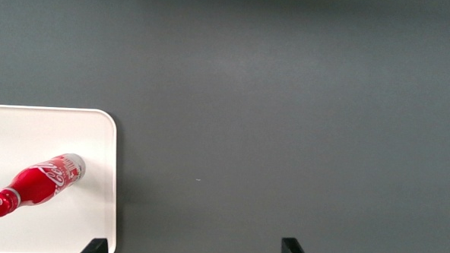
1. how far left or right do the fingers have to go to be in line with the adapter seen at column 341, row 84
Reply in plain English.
I don't see an adapter.
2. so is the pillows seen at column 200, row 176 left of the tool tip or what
I can't see the pillows here.
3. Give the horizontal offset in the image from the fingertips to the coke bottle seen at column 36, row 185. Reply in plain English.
The sideways correction needed to align the end effector with the coke bottle seen at column 36, row 185 is 209 mm to the left.
